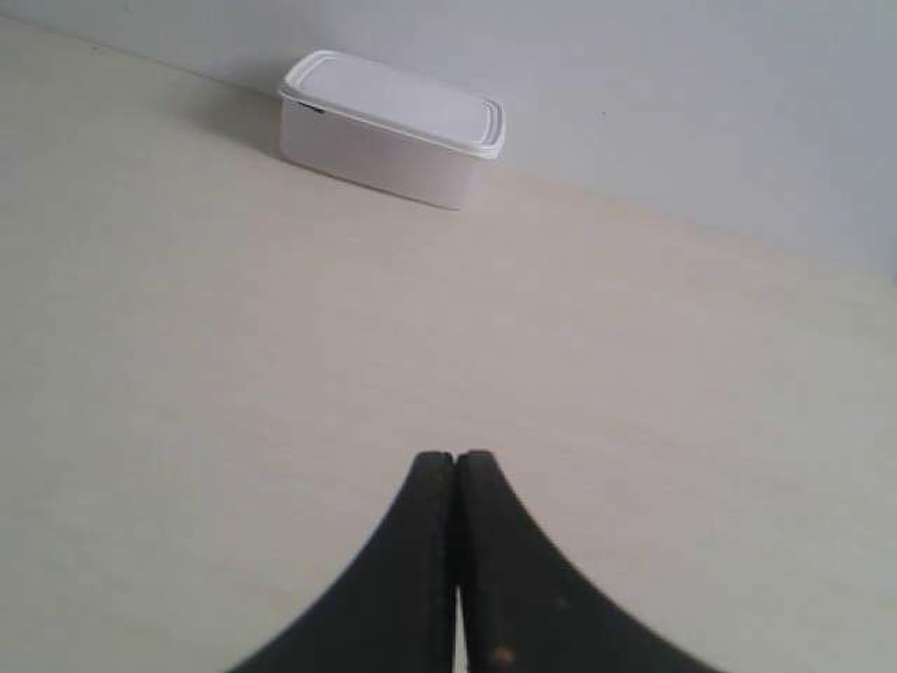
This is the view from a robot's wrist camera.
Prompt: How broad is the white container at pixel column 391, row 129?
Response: 6.7 inches

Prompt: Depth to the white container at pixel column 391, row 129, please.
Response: 21.6 inches

